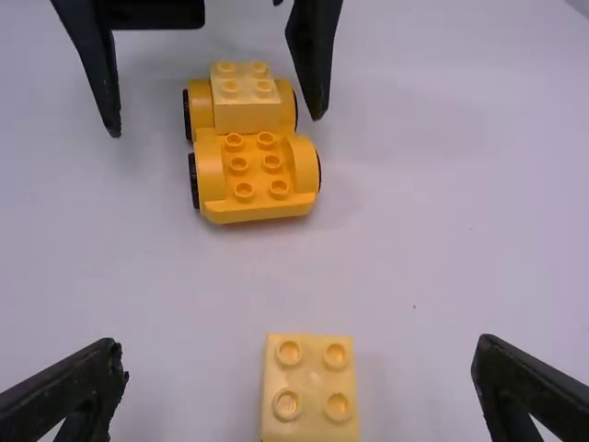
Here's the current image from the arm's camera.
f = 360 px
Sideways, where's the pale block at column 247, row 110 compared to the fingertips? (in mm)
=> It comes to 25 mm left.
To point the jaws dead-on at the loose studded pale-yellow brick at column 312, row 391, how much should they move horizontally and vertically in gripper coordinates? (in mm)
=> You'd move 5 mm right and 31 mm down.
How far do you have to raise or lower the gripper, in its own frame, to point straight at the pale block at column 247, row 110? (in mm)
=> Shift 47 mm up.
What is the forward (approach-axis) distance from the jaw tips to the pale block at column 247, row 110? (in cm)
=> About 11 cm along the axis.
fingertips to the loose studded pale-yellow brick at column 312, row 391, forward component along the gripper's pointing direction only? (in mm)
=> About 15 mm, forward only.
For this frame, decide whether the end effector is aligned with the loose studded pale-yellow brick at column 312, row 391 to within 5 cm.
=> Yep.
